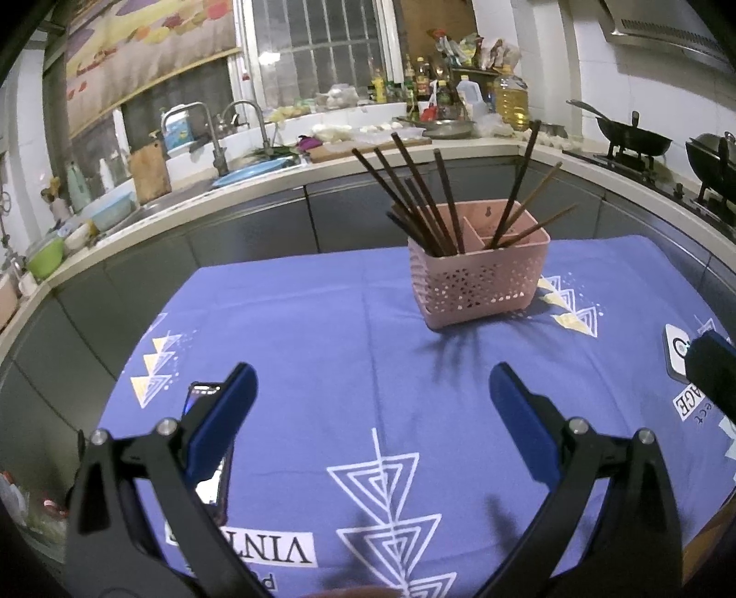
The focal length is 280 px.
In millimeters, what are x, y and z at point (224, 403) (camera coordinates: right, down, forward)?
(-48, 36, 78)

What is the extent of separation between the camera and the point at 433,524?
0.545ft

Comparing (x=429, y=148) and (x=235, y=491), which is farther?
(x=429, y=148)

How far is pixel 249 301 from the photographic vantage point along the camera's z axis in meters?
0.42

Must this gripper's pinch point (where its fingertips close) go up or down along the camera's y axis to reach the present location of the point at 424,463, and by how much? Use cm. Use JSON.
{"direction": "down", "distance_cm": 11.4}

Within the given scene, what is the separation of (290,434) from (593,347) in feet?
1.19

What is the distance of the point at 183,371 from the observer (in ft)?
1.01

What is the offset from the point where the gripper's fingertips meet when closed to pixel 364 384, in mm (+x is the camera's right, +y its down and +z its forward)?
(-8, 62, 153)

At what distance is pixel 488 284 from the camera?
0.987 ft

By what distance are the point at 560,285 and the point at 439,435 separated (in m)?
0.30

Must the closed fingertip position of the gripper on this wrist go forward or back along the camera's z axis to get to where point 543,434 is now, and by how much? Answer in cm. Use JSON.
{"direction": "back", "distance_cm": 6.8}

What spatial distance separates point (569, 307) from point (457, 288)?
189mm

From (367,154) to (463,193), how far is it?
340 mm

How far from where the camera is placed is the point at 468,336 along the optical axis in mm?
318

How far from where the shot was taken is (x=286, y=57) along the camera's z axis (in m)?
0.96

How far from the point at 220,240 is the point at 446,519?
803 mm

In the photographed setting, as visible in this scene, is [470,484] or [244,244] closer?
[470,484]

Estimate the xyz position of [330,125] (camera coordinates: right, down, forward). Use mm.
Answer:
(-175, -685, 1022)

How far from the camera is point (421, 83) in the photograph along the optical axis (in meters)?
1.07

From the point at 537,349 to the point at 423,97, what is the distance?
1282 millimetres

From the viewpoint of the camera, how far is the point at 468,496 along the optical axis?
0.592ft

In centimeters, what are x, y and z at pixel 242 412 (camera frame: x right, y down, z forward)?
(-4.8, 4.4, 8.9)

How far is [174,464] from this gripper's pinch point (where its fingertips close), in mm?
96

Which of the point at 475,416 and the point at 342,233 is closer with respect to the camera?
the point at 475,416

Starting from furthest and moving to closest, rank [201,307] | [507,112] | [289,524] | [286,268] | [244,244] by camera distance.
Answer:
[507,112] > [244,244] > [286,268] > [201,307] > [289,524]

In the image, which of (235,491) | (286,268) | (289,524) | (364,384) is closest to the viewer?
(289,524)

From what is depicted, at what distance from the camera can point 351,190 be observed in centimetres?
75.4
